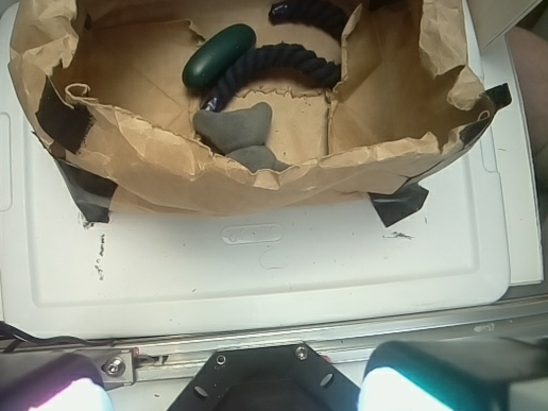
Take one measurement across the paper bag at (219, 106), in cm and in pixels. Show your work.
Actual span ≈ 22.7 cm
Endpoints: (22, 106), (497, 106)
Span in the image = 497 − 22 = 475 px
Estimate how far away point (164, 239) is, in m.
0.282
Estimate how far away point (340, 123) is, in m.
0.271
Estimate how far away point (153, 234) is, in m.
0.282
